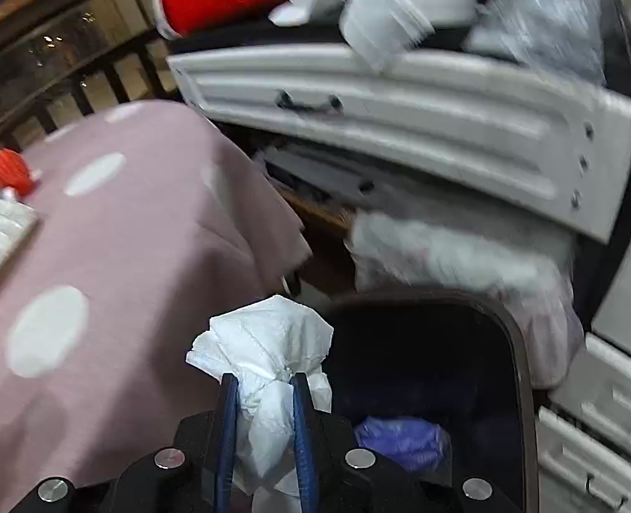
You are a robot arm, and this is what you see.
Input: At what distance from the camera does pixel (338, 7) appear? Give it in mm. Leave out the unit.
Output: 431
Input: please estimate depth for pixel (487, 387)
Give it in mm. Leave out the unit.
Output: 349
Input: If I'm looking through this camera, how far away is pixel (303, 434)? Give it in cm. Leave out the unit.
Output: 9
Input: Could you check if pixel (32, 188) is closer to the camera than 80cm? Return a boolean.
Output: true
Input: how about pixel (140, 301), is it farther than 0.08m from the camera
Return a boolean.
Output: true
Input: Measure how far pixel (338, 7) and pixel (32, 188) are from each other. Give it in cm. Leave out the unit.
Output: 45
